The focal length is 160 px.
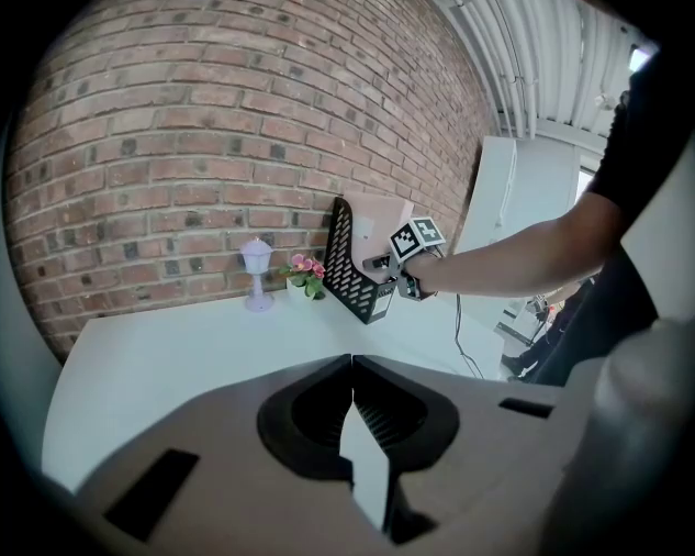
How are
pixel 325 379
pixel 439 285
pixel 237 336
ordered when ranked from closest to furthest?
pixel 325 379
pixel 439 285
pixel 237 336

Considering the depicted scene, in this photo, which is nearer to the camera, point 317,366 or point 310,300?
point 317,366

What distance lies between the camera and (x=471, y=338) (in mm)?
462

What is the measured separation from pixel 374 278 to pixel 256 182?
15.33 inches

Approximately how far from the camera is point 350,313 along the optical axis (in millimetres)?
485

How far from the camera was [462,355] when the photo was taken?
394 millimetres

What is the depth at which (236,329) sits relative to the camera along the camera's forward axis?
0.341 metres

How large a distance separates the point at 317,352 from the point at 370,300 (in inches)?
7.19

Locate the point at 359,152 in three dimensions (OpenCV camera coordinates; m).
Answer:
(0.040, -0.417, 0.469)

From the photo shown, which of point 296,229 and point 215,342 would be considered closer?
point 215,342

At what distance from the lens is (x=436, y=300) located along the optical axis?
663mm

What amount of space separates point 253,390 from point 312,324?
0.368 meters

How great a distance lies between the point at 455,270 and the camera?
0.250 m

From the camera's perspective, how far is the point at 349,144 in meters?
0.436

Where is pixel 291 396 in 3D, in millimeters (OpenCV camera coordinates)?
(-22, 47, 56)

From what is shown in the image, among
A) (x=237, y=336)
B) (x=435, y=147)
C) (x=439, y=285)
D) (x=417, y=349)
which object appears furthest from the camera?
(x=435, y=147)

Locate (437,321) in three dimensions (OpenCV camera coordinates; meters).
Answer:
(0.313, 0.152, 0.527)

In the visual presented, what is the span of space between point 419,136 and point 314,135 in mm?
532

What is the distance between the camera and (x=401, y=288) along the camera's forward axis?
14.20 inches

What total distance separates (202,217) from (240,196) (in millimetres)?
106

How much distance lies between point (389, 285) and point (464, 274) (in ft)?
0.685

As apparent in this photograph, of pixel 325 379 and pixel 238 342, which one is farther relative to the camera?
pixel 238 342

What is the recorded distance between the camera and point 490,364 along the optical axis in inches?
14.49
